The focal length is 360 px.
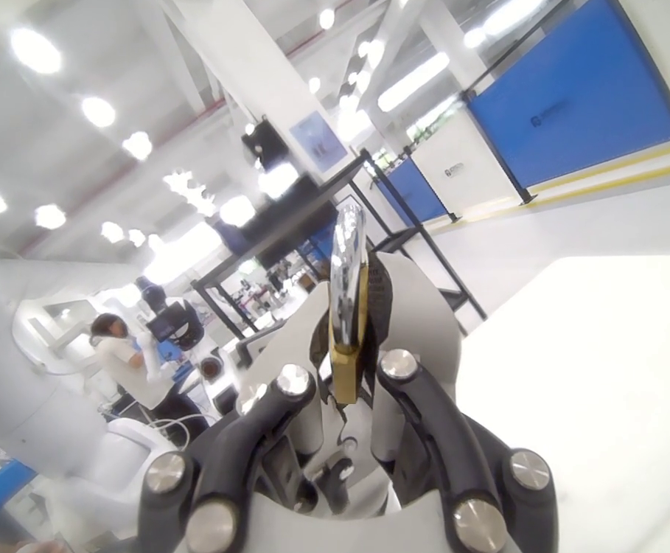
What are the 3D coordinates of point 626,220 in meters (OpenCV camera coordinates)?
(1.626, -0.314, 1.843)

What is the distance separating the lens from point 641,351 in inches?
14.95

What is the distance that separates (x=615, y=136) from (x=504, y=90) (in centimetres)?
89.8

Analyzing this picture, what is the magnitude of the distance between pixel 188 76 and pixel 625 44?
4502 mm

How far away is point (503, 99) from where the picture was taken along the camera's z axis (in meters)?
2.772

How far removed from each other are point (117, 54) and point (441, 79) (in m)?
4.356

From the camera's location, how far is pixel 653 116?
6.308ft

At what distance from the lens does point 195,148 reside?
5.336 meters

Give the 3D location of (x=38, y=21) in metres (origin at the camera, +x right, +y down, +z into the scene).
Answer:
(-2.515, -2.164, 3.000)

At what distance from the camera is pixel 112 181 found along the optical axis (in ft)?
17.175

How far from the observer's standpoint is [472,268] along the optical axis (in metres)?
3.044

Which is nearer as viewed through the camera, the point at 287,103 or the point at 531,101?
the point at 531,101

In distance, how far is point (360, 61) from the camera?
5.766 metres

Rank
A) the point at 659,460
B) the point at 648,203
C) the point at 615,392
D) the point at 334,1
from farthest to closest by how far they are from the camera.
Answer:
the point at 334,1, the point at 648,203, the point at 615,392, the point at 659,460

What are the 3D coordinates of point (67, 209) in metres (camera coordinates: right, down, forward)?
(-3.757, -0.934, 5.135)

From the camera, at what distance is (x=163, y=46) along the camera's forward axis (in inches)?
156.78

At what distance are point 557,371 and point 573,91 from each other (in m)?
2.603

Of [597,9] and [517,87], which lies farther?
[517,87]

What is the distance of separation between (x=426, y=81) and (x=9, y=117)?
5.298 metres

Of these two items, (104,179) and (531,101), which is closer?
(531,101)

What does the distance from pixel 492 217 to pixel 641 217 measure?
1921 mm

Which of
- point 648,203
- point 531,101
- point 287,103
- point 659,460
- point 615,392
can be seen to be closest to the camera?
point 659,460

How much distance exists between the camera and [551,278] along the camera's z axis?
64.6cm
